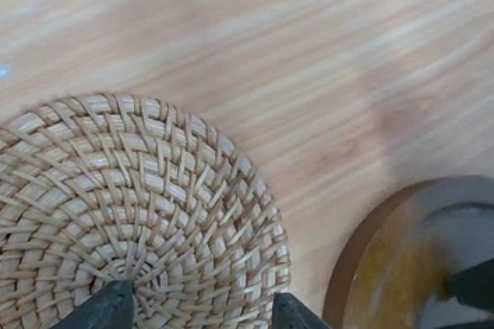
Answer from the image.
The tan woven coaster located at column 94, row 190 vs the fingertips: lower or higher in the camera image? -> higher
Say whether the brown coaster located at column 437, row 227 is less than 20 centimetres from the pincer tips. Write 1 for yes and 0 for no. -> 1
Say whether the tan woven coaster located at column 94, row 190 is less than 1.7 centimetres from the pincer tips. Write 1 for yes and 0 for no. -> 0
